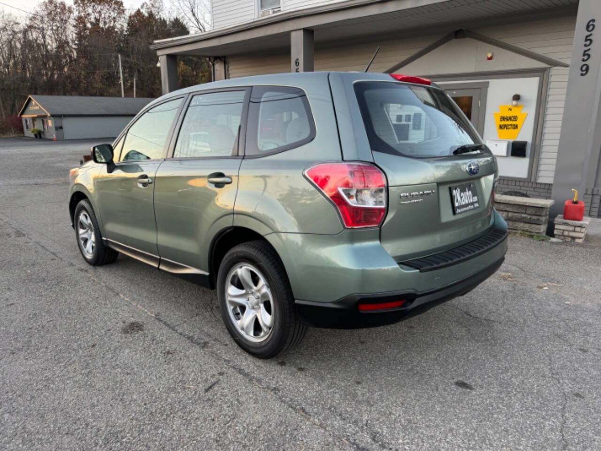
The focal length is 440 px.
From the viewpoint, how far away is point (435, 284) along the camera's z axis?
2.54 meters

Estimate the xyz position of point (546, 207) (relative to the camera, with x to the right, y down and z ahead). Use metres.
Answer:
(3.33, -0.24, 6.02)

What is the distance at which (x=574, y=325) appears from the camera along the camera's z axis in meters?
3.50

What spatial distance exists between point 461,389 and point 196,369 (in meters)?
1.65

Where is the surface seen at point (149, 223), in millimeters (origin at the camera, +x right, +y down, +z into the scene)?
(-1288, -18, 3793)

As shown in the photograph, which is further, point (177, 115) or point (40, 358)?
point (177, 115)

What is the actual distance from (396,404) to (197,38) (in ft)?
36.6

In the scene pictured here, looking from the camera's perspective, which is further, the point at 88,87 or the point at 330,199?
the point at 88,87

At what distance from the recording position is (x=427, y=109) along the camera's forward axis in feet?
9.81

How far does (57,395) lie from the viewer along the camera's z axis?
262 centimetres

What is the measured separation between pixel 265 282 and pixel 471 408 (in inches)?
54.3

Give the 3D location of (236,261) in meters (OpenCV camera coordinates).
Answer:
(-0.42, 0.24, 2.95)

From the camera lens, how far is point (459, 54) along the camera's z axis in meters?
8.82

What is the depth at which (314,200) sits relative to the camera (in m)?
2.48

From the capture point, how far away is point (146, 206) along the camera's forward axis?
379cm

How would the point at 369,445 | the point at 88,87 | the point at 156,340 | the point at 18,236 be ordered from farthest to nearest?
the point at 88,87 > the point at 18,236 > the point at 156,340 > the point at 369,445

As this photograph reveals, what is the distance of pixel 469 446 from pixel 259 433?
1.04m

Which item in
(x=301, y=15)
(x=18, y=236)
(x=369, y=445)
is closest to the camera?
(x=369, y=445)

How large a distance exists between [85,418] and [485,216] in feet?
9.23

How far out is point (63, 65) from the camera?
59.7 metres

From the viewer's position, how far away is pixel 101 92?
62.0 m

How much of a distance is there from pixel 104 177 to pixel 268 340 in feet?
8.50

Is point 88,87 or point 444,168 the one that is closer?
point 444,168
